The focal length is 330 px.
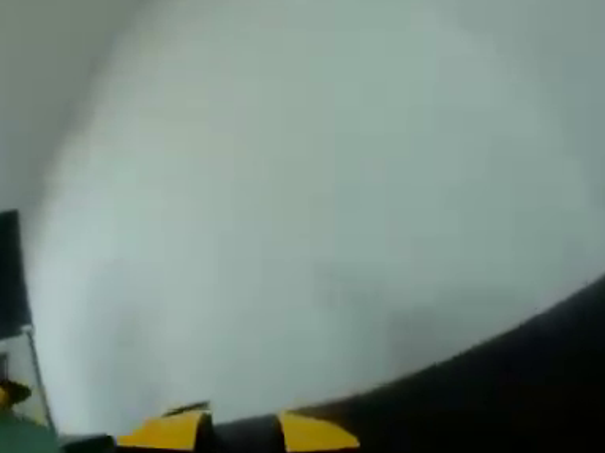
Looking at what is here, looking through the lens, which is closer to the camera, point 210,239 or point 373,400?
point 373,400

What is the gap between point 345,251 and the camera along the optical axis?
0.653 meters

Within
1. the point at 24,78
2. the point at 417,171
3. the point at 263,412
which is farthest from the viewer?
the point at 24,78

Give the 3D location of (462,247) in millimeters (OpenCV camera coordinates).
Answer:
(280, 29, 537)

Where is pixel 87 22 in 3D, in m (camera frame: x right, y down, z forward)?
(-0.849, -0.918, 1.020)

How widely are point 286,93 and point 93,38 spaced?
1078 millimetres

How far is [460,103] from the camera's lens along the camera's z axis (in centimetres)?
54.0

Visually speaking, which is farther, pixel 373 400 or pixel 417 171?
pixel 417 171

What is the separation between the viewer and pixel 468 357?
46.8 cm

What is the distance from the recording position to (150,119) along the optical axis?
3.349ft

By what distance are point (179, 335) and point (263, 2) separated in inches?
39.39

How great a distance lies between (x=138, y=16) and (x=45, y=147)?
2.833 ft

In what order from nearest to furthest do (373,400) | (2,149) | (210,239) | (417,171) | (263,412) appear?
(373,400) → (417,171) → (263,412) → (210,239) → (2,149)

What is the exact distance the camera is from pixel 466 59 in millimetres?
527

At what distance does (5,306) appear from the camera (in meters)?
0.589

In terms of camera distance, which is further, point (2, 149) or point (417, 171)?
point (2, 149)

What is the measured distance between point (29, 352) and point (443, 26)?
294.4 centimetres

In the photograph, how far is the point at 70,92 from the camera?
4.065 feet

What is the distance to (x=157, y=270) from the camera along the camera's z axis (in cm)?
96.4

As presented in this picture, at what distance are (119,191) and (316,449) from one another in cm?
125.4

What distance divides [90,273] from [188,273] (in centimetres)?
69.4

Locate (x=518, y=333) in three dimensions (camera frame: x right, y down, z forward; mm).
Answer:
(349, 152, 427)

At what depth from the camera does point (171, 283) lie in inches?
36.44
